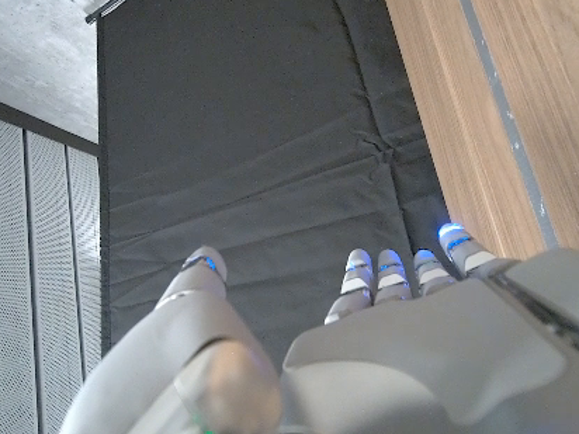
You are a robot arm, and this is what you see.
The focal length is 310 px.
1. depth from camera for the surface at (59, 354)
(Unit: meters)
1.415 m
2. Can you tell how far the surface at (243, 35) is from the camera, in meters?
0.824 m
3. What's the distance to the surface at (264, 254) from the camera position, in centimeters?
71.1 cm
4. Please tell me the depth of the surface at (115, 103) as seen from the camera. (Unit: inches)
38.4 in
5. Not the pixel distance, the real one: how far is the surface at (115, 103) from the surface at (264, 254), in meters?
0.669 m
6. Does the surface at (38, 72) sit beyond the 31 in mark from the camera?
yes
